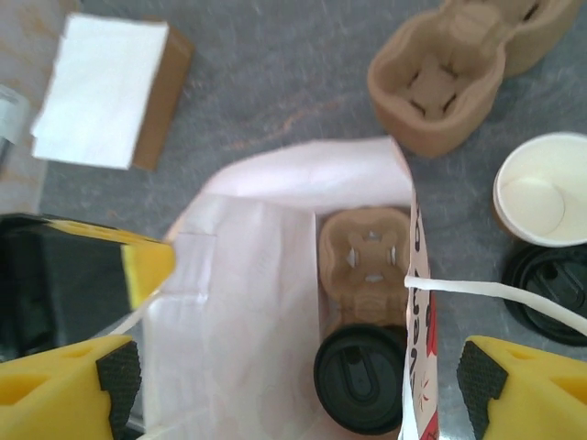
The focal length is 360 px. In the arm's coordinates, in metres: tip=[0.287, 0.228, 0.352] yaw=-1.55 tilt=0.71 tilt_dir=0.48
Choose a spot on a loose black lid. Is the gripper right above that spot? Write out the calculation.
Loose black lid: pixel (550, 285)
Where the gripper would land: (400, 296)
Error right in the picture ≈ 0.134 m
Error up in the picture ≈ 0.012 m
Picture right, in the arm's axes = (cos(yaw), sin(yaw)) = (cos(-1.55), sin(-1.55)) = (0.021, -1.000)
Picture up, in the arm's axes = (-sin(yaw), cos(yaw)) = (1.000, 0.021)
Move = error right × picture right + error up × picture up = 0.134 × (0.021, -1.000) + 0.012 × (1.000, 0.021) = (0.015, -0.134) m
Goal = tip + move = (0.287, 0.228) + (0.015, -0.134) = (0.302, 0.094) m
Distance to move = √(0.015² + (-0.134)²) = 0.135 m
Lined up (within 0.02 m)? 0.135 ≥ 0.02, so no
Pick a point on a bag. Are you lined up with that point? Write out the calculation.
Bag: pixel (239, 303)
Where the gripper would land: (400, 296)
Error right in the picture ≈ -0.105 m
Error up in the picture ≈ -0.001 m
Picture right, in the arm's axes = (cos(yaw), sin(yaw)) = (cos(-1.55), sin(-1.55)) = (0.021, -1.000)
Picture up, in the arm's axes = (-sin(yaw), cos(yaw)) = (1.000, 0.021)
Move = error right × picture right + error up × picture up = -0.105 × (0.021, -1.000) + (-0.001) × (1.000, 0.021) = (-0.003, 0.105) m
Goal = tip + move = (0.287, 0.228) + (-0.003, 0.105) = (0.284, 0.333) m
Distance to move = √((-0.003)² + 0.105²) = 0.105 m
Lined up (within 0.02 m)? 0.105 ≥ 0.02, so no
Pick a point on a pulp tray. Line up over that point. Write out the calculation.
Pulp tray: pixel (364, 254)
Where the gripper would land: (400, 296)
Error right in the picture ≈ -0.040 m
Error up in the picture ≈ 0.046 m
Picture right, in the arm's axes = (cos(yaw), sin(yaw)) = (cos(-1.55), sin(-1.55)) = (0.021, -1.000)
Picture up, in the arm's axes = (-sin(yaw), cos(yaw)) = (1.000, 0.021)
Move = error right × picture right + error up × picture up = -0.040 × (0.021, -1.000) + 0.046 × (1.000, 0.021) = (0.045, 0.041) m
Goal = tip + move = (0.287, 0.228) + (0.045, 0.041) = (0.332, 0.269) m
Distance to move = √(0.045² + 0.041²) = 0.061 m
Lined up before moving (within 0.02 m)? 0.061 ≥ 0.02, so no
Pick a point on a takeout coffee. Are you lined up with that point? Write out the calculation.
Takeout coffee: pixel (543, 192)
Where the gripper would land: (400, 296)
Error right in the picture ≈ 0.141 m
Error up in the picture ≈ 0.103 m
Picture right, in the arm's axes = (cos(yaw), sin(yaw)) = (cos(-1.55), sin(-1.55)) = (0.021, -1.000)
Picture up, in the arm's axes = (-sin(yaw), cos(yaw)) = (1.000, 0.021)
Move = error right × picture right + error up × picture up = 0.141 × (0.021, -1.000) + 0.103 × (1.000, 0.021) = (0.106, -0.139) m
Goal = tip + move = (0.287, 0.228) + (0.106, -0.139) = (0.393, 0.089) m
Distance to move = √(0.106² + (-0.139)²) = 0.175 m
Lined up (within 0.02 m)? 0.175 ≥ 0.02, so no
